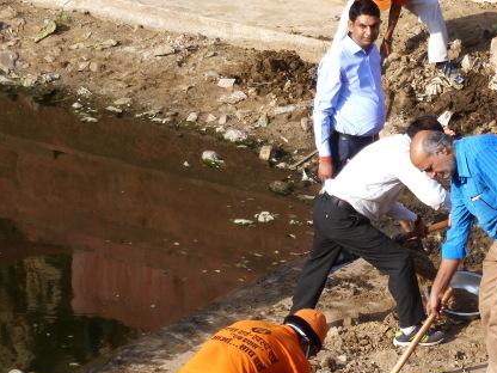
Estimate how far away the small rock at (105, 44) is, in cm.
1890.0
